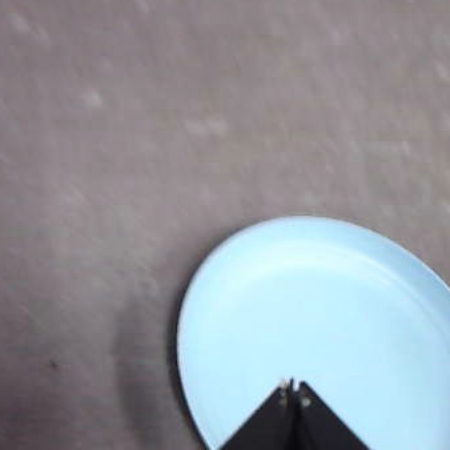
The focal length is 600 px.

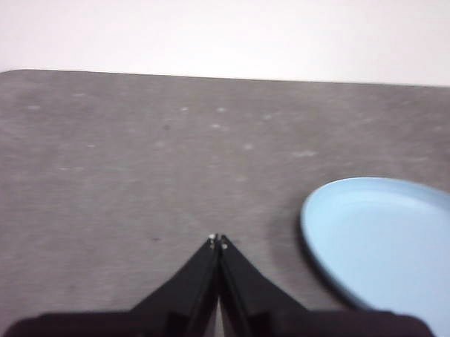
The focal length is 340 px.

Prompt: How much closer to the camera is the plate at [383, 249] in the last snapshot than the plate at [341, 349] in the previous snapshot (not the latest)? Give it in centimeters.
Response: 6.3cm

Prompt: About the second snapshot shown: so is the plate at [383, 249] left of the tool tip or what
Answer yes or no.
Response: no

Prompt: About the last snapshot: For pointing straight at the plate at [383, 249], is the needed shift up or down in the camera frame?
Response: down

